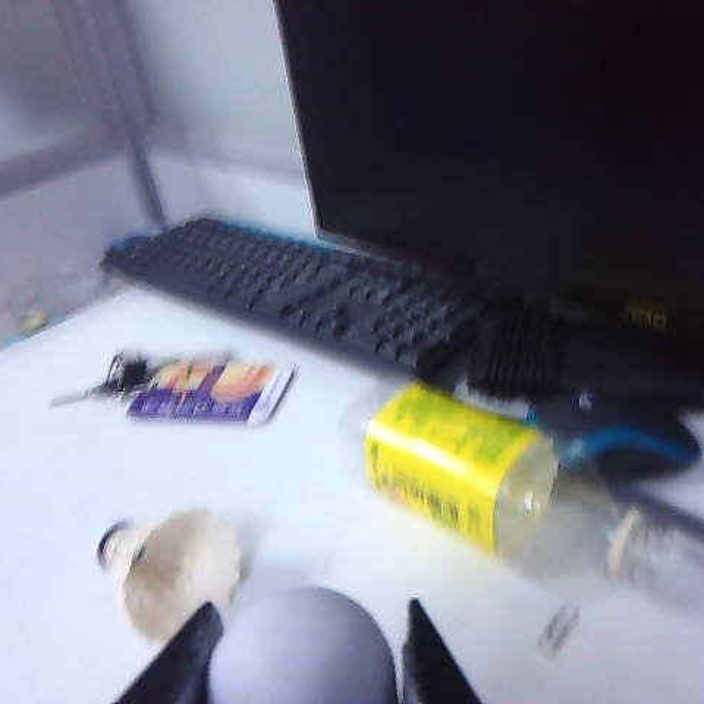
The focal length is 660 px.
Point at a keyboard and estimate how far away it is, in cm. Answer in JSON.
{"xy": [392, 314], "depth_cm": 51.6}
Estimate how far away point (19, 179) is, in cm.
78.5
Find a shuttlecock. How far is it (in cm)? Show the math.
Location: (173, 565)
Edge pixels: (121, 592), (236, 534)
Apparent span = √((236 − 121)² + (592 − 534)²) = 129 px
True span ≈ 6.2 cm
Distance = focal length × true span / apparent span = 660 × 6.2 / 129 = 31.7 cm
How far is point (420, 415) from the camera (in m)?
0.357
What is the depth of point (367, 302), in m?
0.539
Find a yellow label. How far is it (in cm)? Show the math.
Location: (440, 455)
Edge pixels: (421, 513), (464, 405)
Apparent span = √((464 − 421)² + (513 − 405)²) = 116 px
True span ≈ 6.1 cm
Distance = focal length × true span / apparent span = 660 × 6.1 / 116 = 34.7 cm
